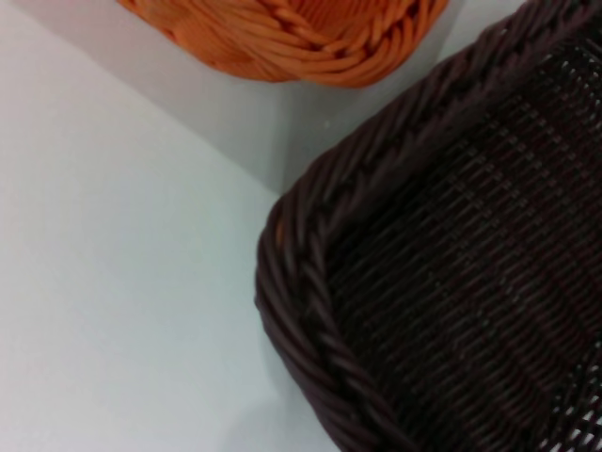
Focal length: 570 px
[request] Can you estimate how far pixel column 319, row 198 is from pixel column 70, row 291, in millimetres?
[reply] Around 118 mm.
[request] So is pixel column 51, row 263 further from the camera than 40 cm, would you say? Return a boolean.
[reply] False
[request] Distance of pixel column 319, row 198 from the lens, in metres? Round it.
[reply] Its depth is about 0.15 m.
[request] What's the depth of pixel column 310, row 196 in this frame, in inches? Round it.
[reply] Depth: 6 in.
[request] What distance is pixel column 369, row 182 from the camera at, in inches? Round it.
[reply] 6 in, roughly.
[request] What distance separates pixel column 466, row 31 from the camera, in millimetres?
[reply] 305 mm.
